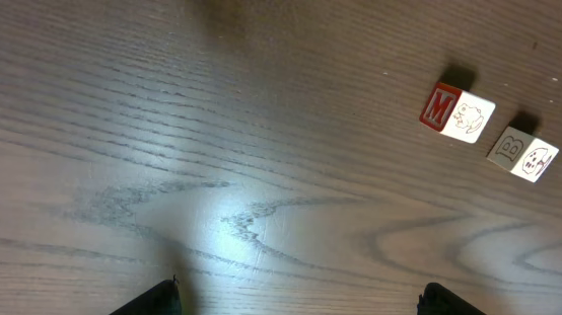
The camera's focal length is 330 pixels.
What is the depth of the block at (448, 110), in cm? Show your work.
True size ≈ 4.1 cm
Edge pixels: (427, 101), (485, 125)
Size in the image = √((485 − 427)² + (125 − 101)²) = 63 px
Distance from the camera = focal length × true size / size in the image = 330 × 4.1 / 63 = 21.5 cm
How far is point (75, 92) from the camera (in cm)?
18.6
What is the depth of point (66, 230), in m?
0.223
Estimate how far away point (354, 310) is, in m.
0.328
